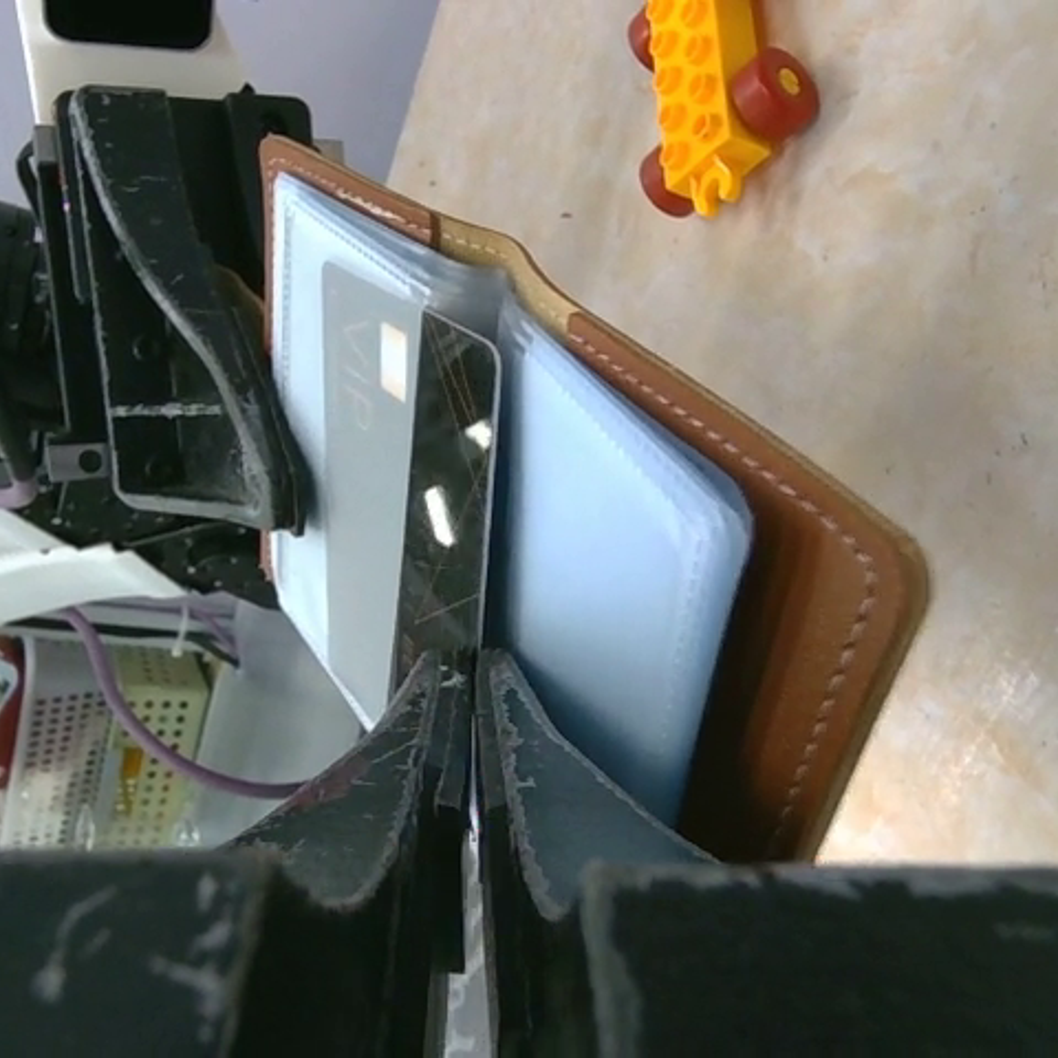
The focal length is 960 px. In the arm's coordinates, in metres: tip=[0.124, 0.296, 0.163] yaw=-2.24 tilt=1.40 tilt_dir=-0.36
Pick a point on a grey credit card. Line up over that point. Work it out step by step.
Grey credit card: pixel (413, 369)
Going straight down, the gripper lands at: (1046, 737)
Error right in the image ≈ 0.016 m, ignoring height (the point only appears left of the landing spot because of the viewpoint)
Error up in the image ≈ 0.039 m
Image right, in the arm's axes = (cos(yaw), sin(yaw)) = (cos(-2.24), sin(-2.24)) = (-0.620, -0.784)
Image up, in the arm's axes = (-sin(yaw), cos(yaw)) = (0.784, -0.620)
Move = error right × image right + error up × image up = 0.016 × (-0.620, -0.784) + 0.039 × (0.784, -0.620) = (0.021, -0.037) m
Goal = tip + move = (0.124, 0.296) + (0.021, -0.037) = (0.145, 0.259) m
Length of the move = √(0.021² + (-0.037)²) = 0.043 m
Lined up before the move (within 0.02 m)? 0.043 ≥ 0.02, so no
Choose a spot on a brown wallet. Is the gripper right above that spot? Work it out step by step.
Brown wallet: pixel (834, 583)
Going straight down, the gripper lands at: (1046, 737)
Error right in the image ≈ 0.070 m, ignoring height (the point only appears left of the landing spot because of the viewpoint)
Error up in the image ≈ -0.005 m, ignoring height (the point only appears above the landing spot because of the viewpoint)
Image right, in the arm's axes = (cos(yaw), sin(yaw)) = (cos(-2.24), sin(-2.24)) = (-0.620, -0.784)
Image up, in the arm's axes = (-sin(yaw), cos(yaw)) = (0.784, -0.620)
Move = error right × image right + error up × image up = 0.070 × (-0.620, -0.784) + (-0.005) × (0.784, -0.620) = (-0.047, -0.052) m
Goal = tip + move = (0.124, 0.296) + (-0.047, -0.052) = (0.077, 0.244) m
Length of the move = √((-0.047)² + (-0.052)²) = 0.070 m
Lined up (within 0.02 m)? 0.070 ≥ 0.02, so no
